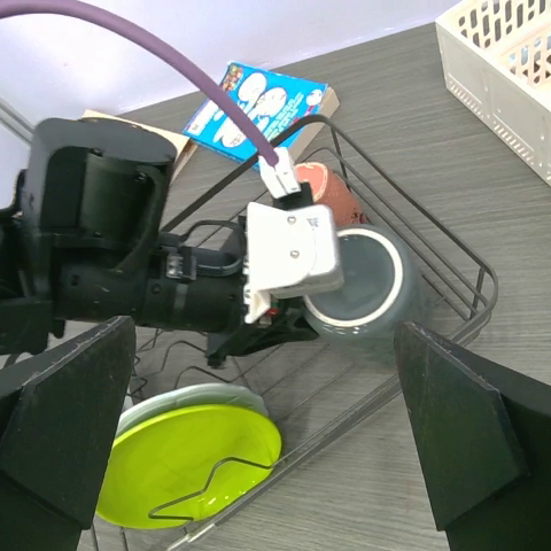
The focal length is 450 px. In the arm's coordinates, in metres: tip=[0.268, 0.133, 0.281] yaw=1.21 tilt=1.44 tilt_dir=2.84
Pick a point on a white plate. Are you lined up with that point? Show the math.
White plate: at (212, 393)
Going straight down, the gripper lands at: (419, 456)
Gap right in the image ≈ -0.118 m
Gap up in the image ≈ 0.035 m
Image right, in the arm's axes = (cos(yaw), sin(yaw)) = (cos(1.21), sin(1.21)) = (0.353, 0.936)
Image up, in the arm's axes = (-sin(yaw), cos(yaw)) = (-0.936, 0.353)
Move = gap right × image right + gap up × image up = -0.118 × (0.353, 0.936) + 0.035 × (-0.936, 0.353) = (-0.074, -0.098) m
Goal = tip + move = (0.268, 0.133) + (-0.074, -0.098) = (0.194, 0.035) m
Distance to move = √((-0.074)² + (-0.098)²) = 0.123 m
Lined up (within 0.02 m)? 0.123 ≥ 0.02, so no
